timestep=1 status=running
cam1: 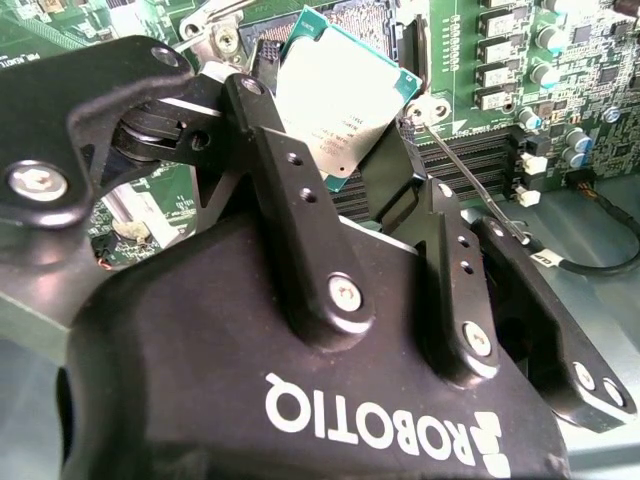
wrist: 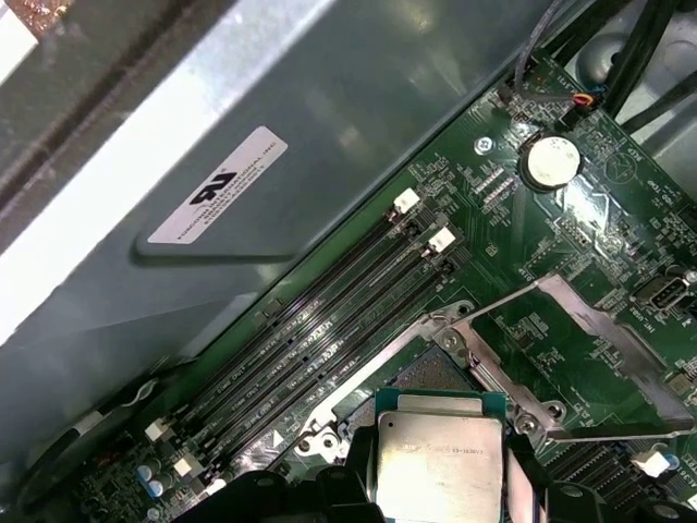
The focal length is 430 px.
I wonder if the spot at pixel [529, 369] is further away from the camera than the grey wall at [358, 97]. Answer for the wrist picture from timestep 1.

Yes

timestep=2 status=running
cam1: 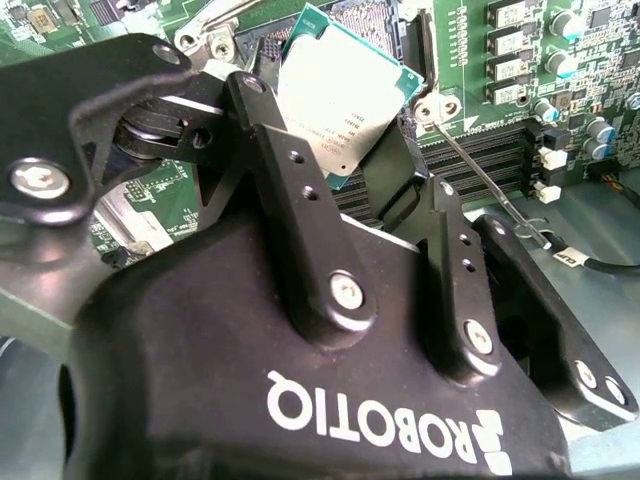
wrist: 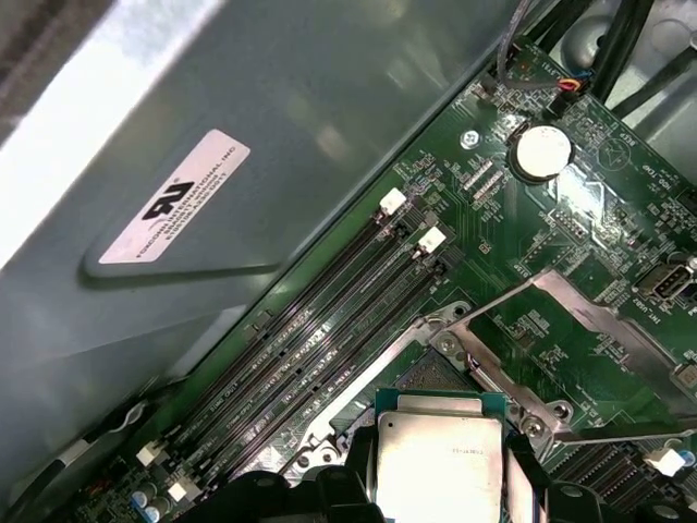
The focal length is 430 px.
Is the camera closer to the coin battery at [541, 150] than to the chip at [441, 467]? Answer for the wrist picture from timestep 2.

No

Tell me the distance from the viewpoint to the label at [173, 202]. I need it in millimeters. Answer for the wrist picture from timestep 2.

73 mm

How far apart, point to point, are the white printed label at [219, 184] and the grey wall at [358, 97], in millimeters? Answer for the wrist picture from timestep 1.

37 mm

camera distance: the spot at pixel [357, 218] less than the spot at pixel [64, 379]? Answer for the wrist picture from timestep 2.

No

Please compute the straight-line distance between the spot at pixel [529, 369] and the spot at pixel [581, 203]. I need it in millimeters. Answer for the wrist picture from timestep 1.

72 mm

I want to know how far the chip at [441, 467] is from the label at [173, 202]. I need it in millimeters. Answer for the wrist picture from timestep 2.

120 mm

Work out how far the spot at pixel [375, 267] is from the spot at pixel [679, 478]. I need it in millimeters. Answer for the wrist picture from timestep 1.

149 mm

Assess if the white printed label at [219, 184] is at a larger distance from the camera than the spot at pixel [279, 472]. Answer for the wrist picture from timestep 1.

No

